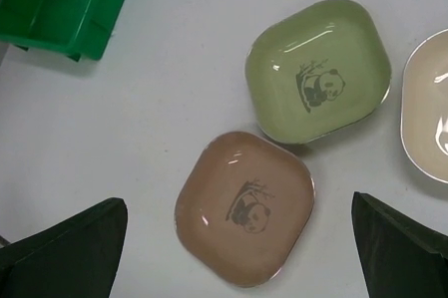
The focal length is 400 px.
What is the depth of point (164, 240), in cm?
47.3
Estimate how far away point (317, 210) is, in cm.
39.8
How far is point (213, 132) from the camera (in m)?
0.48
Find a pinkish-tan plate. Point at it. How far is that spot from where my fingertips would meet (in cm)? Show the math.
Where the fingertips would meet: pixel (238, 204), depth ≈ 14.9 cm
Pinkish-tan plate: pixel (246, 195), depth ≈ 43.5 cm
Ahead = object depth − fingertip depth = 43.5 − 14.9 = 28.6 cm
Right of the fingertips ≈ -0.1 cm
Down from the fingertips ≈ 2.7 cm
Distance = √(ahead² + right² + down²) = √(28.6² + (-0.1)² + 2.7²) = 28.7 cm
